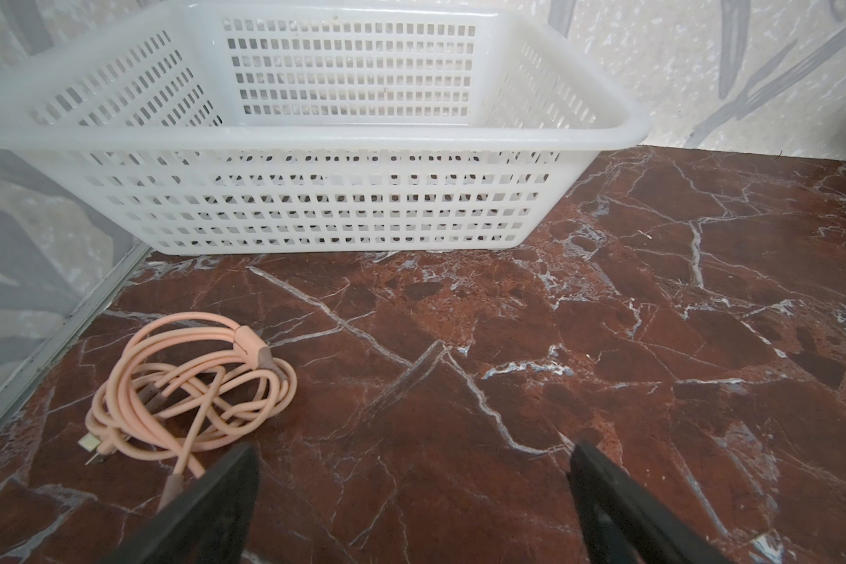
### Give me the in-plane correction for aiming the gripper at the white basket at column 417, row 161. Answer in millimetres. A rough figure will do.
4 mm to the right and 65 mm up, roughly.

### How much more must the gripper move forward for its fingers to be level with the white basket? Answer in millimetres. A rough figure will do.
I'd say 115 mm.

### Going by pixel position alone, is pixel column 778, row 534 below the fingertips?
Yes.

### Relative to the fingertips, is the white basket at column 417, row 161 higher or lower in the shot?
The white basket at column 417, row 161 is higher in the shot.

